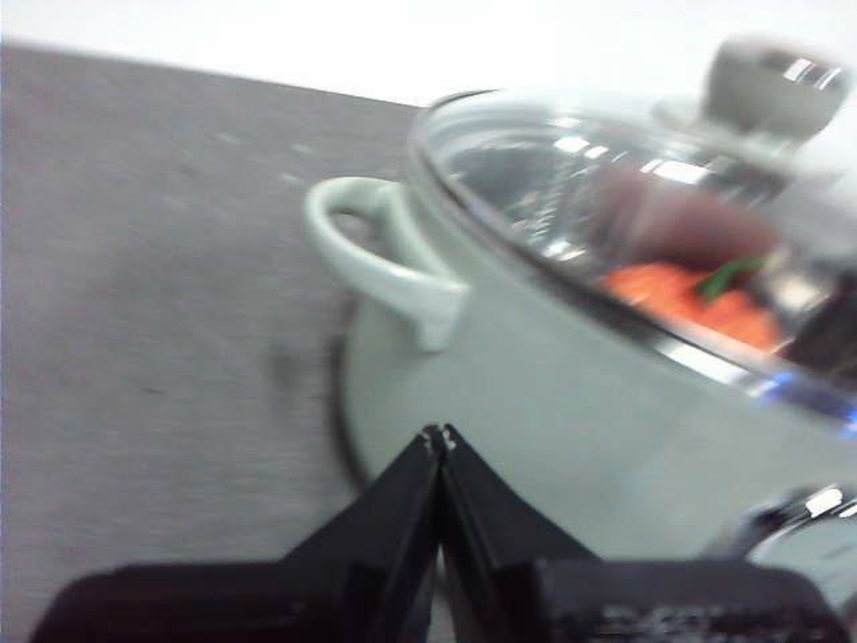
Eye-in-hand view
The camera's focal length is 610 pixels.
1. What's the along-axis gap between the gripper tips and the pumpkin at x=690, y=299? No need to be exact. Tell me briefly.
13 centimeters.
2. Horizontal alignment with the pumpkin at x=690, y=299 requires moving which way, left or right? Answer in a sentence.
That's right.
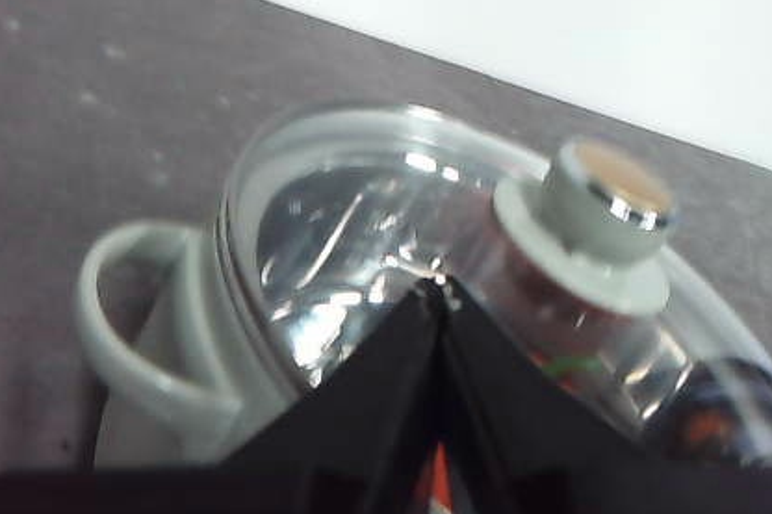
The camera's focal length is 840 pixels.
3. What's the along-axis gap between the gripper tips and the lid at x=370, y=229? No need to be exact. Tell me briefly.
21 centimeters.
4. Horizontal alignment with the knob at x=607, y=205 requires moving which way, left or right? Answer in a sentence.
That's right.
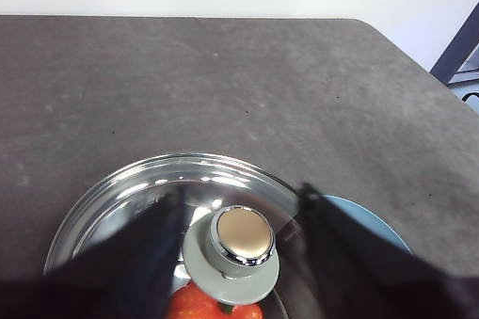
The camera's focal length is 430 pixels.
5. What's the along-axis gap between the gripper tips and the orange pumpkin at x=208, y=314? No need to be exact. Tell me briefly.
14 centimeters.
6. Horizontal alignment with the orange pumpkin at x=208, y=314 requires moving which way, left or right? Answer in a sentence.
That's left.
